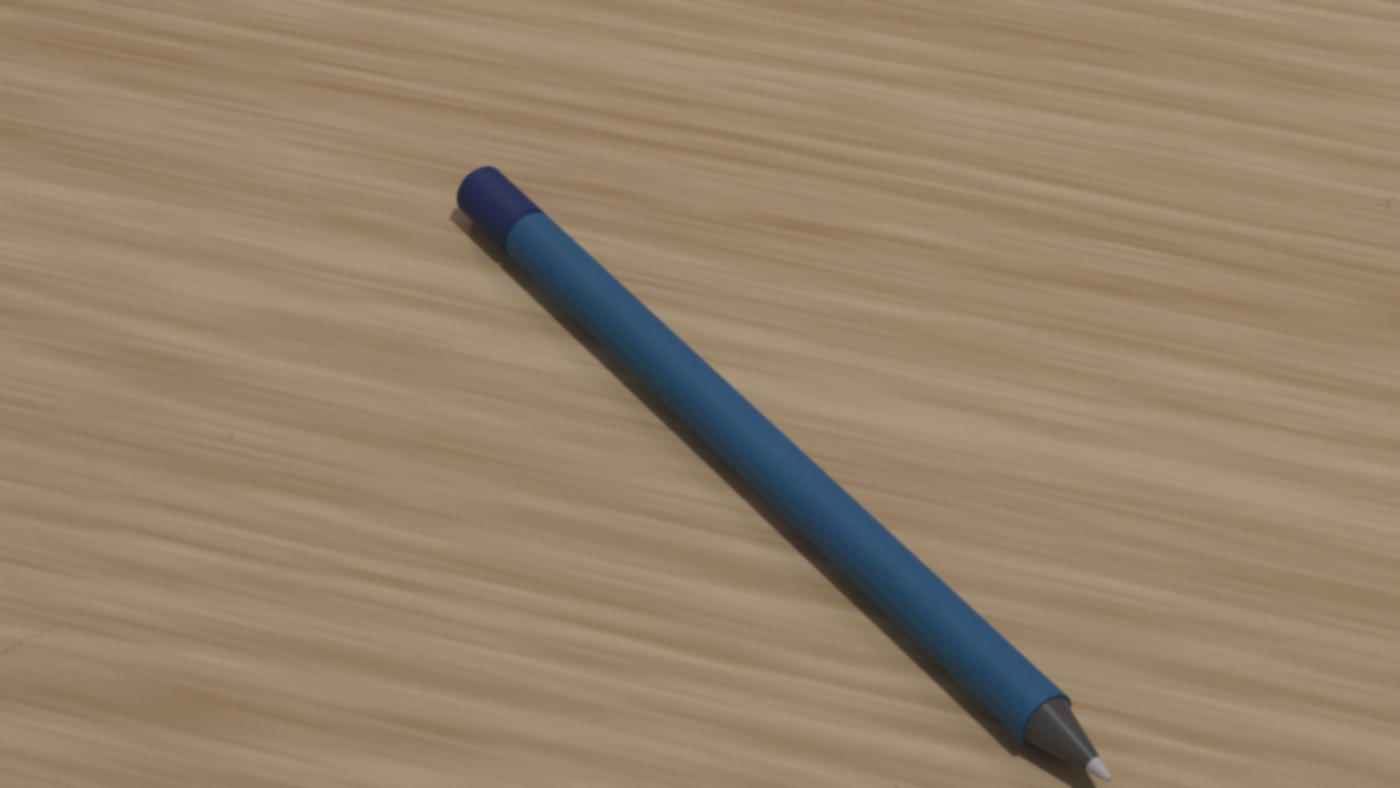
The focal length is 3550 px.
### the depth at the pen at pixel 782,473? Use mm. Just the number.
455

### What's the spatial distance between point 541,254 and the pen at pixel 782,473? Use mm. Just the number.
55

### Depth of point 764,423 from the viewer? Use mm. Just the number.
461

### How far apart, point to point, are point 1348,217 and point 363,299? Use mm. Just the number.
139

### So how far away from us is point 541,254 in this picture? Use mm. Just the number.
488

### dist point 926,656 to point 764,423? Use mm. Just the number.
41

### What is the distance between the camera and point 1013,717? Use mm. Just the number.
426

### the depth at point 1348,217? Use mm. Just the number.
500

